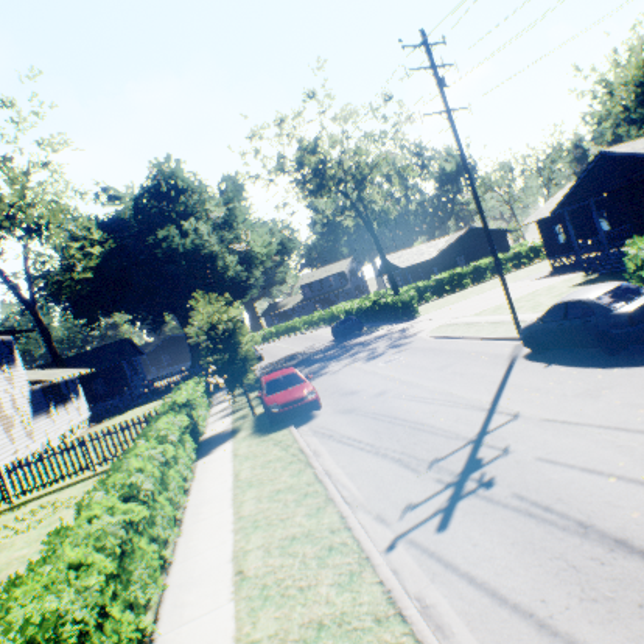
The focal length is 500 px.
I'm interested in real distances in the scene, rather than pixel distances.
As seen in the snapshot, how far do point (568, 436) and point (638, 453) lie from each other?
1.55m

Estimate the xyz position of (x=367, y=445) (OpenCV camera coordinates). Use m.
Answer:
(1.22, 3.09, 12.57)

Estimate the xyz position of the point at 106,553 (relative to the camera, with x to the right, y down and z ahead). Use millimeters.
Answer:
(-2829, 3096, 7297)

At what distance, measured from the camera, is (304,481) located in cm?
1142

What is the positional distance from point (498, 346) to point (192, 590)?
13712 millimetres

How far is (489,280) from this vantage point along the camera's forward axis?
52.9m

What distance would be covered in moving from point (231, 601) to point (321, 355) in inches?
1161

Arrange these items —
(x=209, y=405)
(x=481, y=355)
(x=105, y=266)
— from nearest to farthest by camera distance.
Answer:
(x=481, y=355) < (x=209, y=405) < (x=105, y=266)

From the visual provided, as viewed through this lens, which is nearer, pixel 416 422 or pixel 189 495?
pixel 416 422

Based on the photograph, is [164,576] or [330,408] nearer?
[164,576]

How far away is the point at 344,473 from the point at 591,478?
557cm

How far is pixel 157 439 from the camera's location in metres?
13.6

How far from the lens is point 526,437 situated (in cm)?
932

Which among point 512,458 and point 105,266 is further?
point 105,266

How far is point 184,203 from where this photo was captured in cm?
6832

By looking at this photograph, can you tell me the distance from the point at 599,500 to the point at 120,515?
6.79 metres

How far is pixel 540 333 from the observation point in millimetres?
14565

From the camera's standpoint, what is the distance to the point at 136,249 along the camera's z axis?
62224 millimetres

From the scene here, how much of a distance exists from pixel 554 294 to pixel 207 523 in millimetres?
22102

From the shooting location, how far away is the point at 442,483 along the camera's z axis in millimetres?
8886

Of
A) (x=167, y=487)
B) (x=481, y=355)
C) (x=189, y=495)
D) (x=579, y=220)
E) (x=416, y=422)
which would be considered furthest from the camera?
(x=579, y=220)

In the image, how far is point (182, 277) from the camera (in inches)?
2426

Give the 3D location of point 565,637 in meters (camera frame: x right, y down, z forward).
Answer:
(2.36, 3.03, 4.64)
